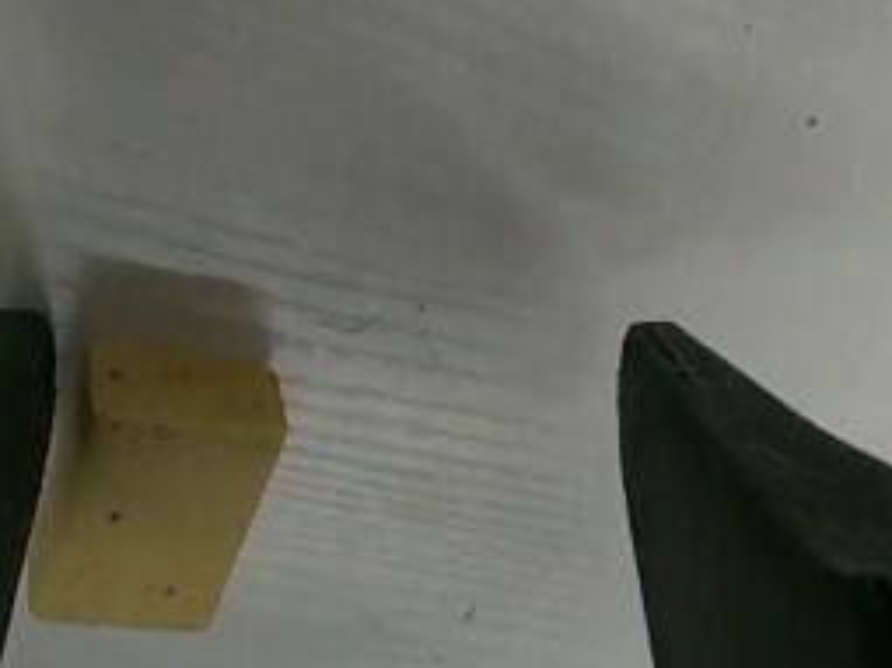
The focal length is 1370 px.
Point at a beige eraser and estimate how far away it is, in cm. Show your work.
Pixel: (176, 442)
Edge pixels: (69, 465), (249, 521)
Size in the image = √((249 - 69)² + (521 - 465)²) = 189 px
Physical size ≈ 2.1 cm
Distance = focal length · physical size / size in the image = 1370 · 2.1 / 189 = 15.2 cm
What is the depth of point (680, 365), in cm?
12.6
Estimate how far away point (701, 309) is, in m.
0.166
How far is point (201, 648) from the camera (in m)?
0.181
